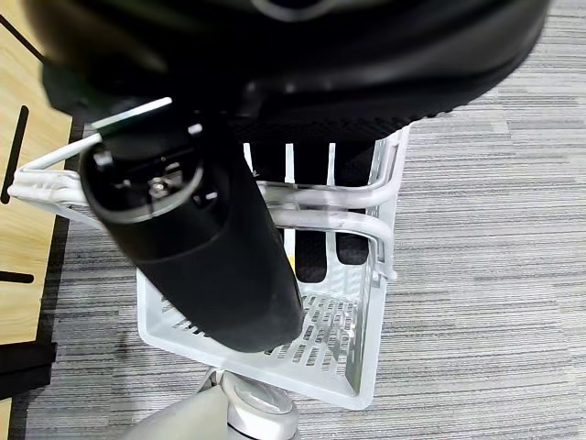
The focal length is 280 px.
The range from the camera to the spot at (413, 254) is 64.8 cm.
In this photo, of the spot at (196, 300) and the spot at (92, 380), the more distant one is the spot at (92, 380).
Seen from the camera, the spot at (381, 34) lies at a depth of 4.1 cm.
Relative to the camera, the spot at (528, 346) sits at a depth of 59.0 cm.
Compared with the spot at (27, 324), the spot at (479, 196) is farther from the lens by 17.0 cm.
